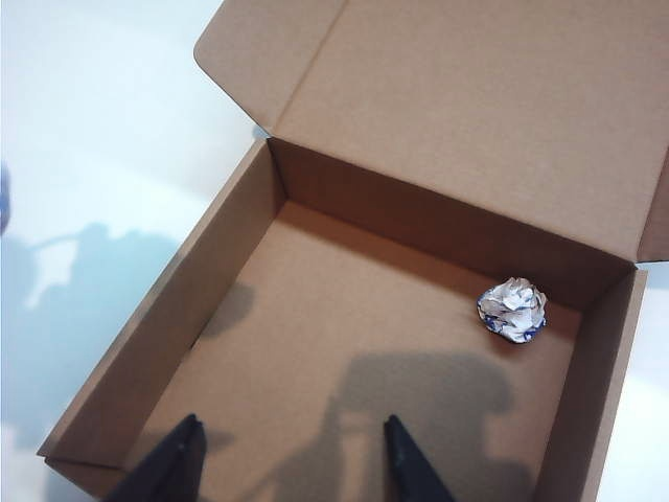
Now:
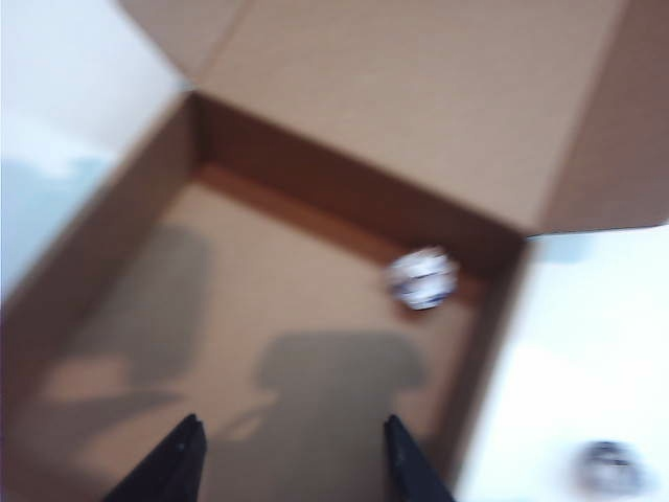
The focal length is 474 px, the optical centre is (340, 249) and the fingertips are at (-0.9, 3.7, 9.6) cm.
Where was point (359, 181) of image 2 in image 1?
[441, 213]
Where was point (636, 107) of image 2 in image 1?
out of view
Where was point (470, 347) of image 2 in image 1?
[568, 381]
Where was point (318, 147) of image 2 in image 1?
[397, 182]
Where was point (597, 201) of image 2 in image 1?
out of view
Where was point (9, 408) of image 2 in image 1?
[120, 438]
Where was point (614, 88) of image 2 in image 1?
out of view
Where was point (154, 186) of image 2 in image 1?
[241, 227]
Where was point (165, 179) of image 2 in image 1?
[252, 219]
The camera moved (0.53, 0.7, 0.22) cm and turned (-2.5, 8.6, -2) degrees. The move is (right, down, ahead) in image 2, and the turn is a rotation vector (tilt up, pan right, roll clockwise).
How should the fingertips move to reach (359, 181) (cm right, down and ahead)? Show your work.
In image 1: (441, 213)
Lens distortion: small
Without the rotation = (441, 213) rotated by (2.5, -8.6, 2) degrees = (370, 195)
Parallax in y = 195 - 181 = 14 px
Pixels from centre = 195 - 249 = -54 px
Depth = (focal length * move down - pixels from centre * move ahead) / parallax = (474 * 0.7 - (-54) * 0.22) / 14 = (331.8 - (-11.88)) / 14 = 343.68 / 14 = 24.5 cm
Right of the camera = (x - centre x) * depth / focal length = (359 - 340) * 24.5 / 474 = 1.0 cm
Down from the camera = (y - centre y) * depth / focal length = (181 - 249) * 24.5 / 474 = -3.5 cm
From the fingertips = (right, down, depth) - fingertips = (1.0, -3.5, 24.5) - (-0.9, 3.7, 9.6) = (1.9, -7.2, 14.9) cm
Between the fingers? no
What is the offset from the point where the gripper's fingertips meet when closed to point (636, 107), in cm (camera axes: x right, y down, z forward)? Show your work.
In image 1: out of view, so can't triangulate
Depth by eye ~ 23.2 cm
Right of the camera = (x - centre x) * depth / focal length = (636 - 340) * 23.2 / 474 = 14.5 cm
Down from the camera = (y - centre y) * depth / focal length = (107 - 249) * 23.2 / 474 = -7.0 cm
From the fingertips = (right, down, depth) - fingertips = (14.5, -7.0, 23.2) - (-0.9, 3.7, 9.6) = (15.4, -10.7, 13.6) cm
Between the fingers? no
